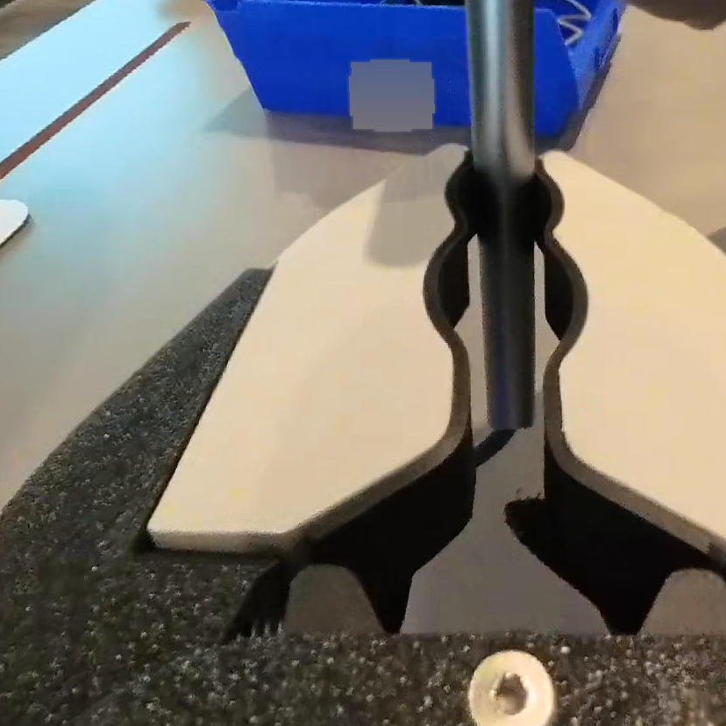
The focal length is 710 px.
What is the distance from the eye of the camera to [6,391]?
0.437 meters

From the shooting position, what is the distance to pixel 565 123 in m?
0.480

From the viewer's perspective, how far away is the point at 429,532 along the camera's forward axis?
3.01 inches

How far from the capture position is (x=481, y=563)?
299mm

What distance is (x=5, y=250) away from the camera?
1.766ft

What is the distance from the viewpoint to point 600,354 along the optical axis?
0.079m

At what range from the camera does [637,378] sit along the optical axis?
0.076 metres

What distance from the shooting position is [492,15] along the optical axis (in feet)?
0.299

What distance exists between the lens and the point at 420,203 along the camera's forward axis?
105mm
